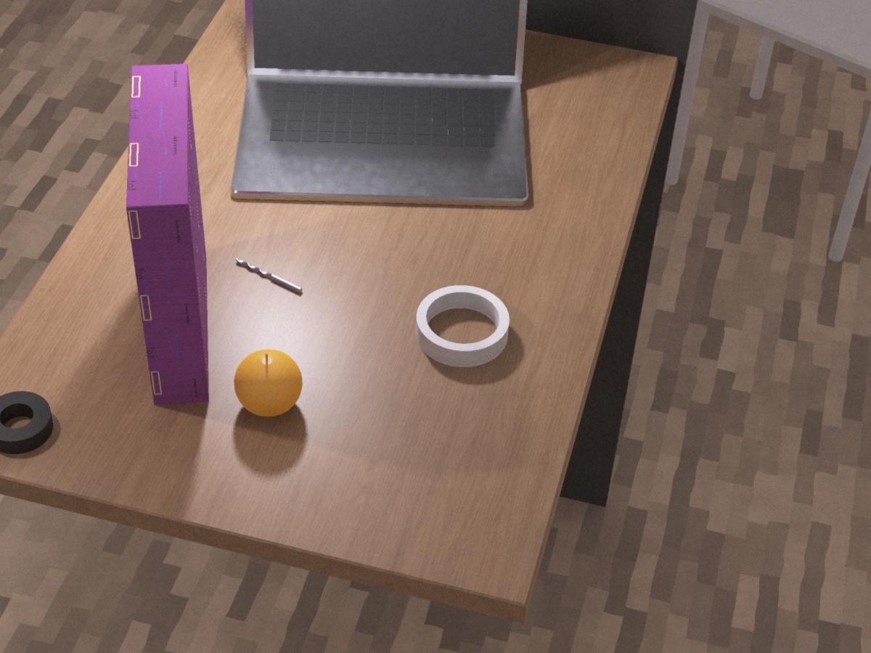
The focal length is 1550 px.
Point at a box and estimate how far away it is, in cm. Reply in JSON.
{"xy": [168, 233], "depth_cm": 137.0}
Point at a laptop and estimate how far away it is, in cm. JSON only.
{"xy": [384, 102], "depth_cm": 186.6}
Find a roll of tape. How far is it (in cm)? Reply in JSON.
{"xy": [29, 432], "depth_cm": 147.2}
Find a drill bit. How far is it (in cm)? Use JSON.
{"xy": [271, 276], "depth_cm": 165.4}
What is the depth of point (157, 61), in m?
3.48
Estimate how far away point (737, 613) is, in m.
2.48
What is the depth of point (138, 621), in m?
2.43
